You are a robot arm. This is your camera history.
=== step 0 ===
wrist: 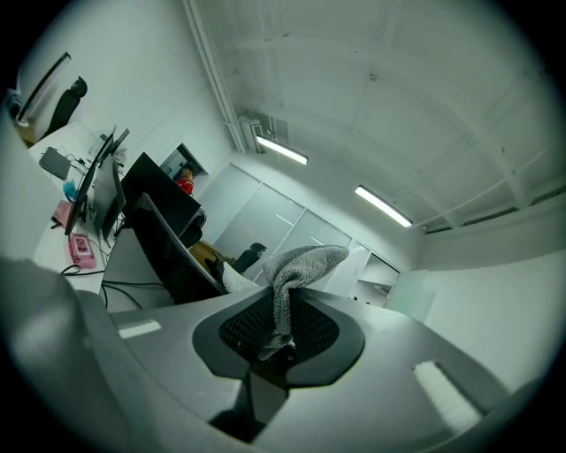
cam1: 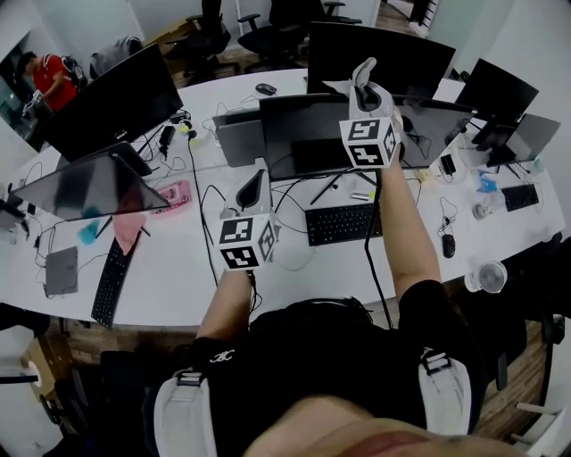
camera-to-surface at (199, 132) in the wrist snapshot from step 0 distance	7.6 feet.
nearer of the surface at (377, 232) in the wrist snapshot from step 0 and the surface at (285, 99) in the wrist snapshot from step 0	The surface at (285, 99) in the wrist snapshot from step 0.
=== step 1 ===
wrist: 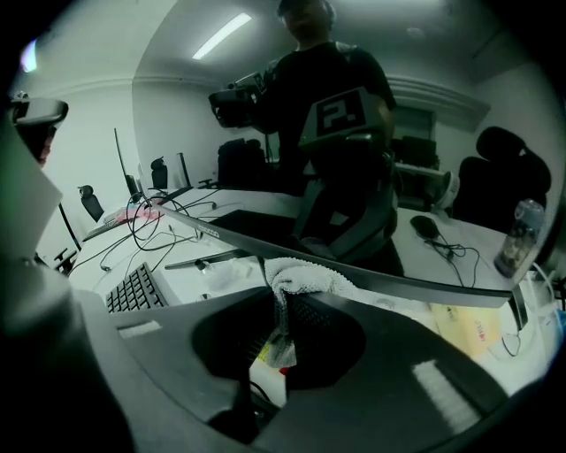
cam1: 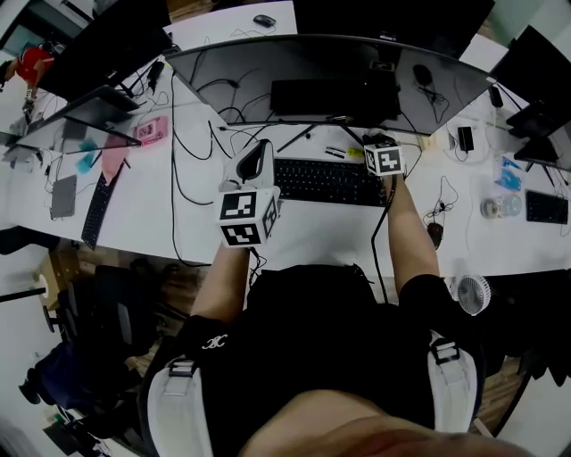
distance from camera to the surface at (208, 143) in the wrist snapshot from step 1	9.4 feet.
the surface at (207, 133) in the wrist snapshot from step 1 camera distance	9.0 feet.
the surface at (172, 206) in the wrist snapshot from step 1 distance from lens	2.1 feet.
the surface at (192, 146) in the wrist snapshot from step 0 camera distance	7.9 feet.
